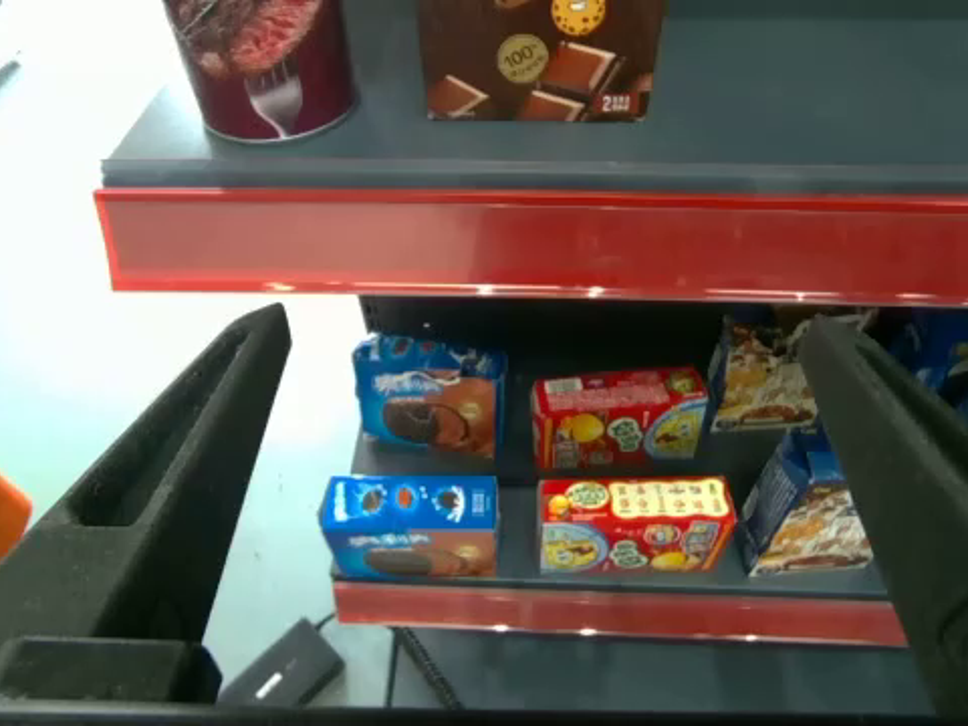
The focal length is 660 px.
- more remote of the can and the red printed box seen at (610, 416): red printed box
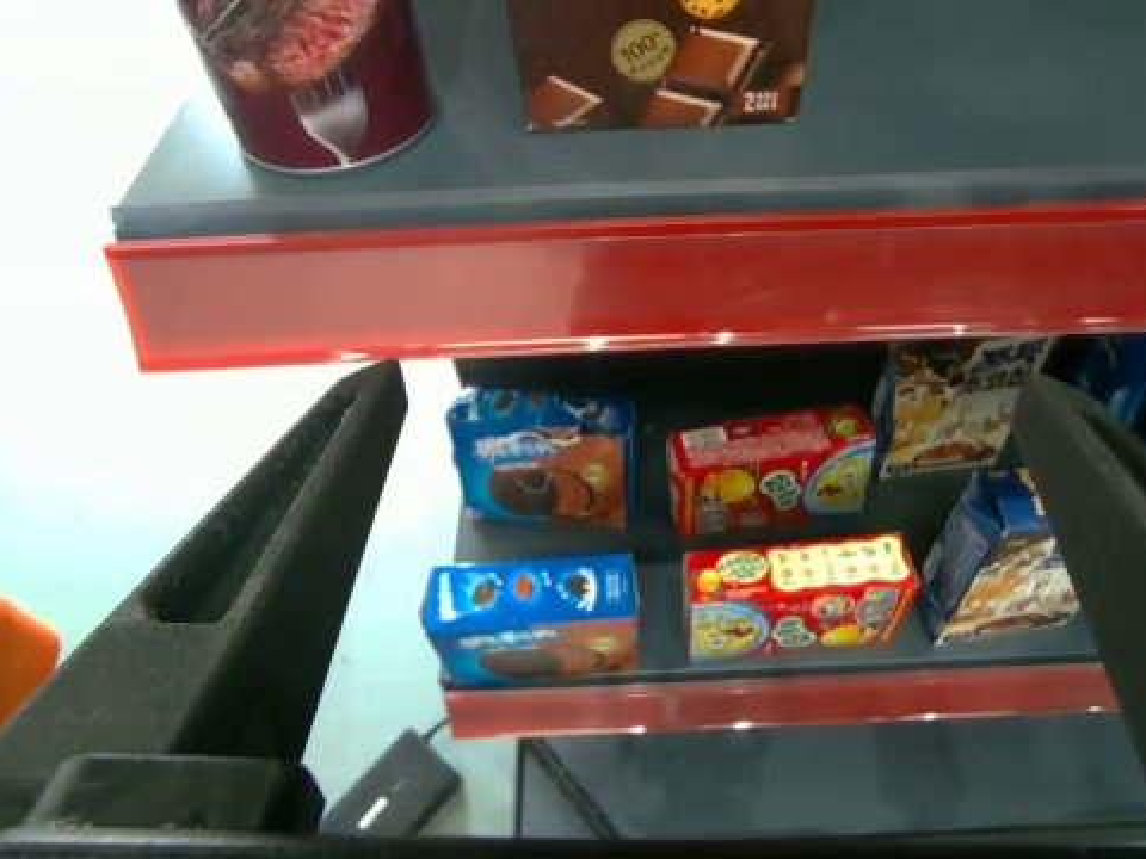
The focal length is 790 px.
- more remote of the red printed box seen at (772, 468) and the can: red printed box
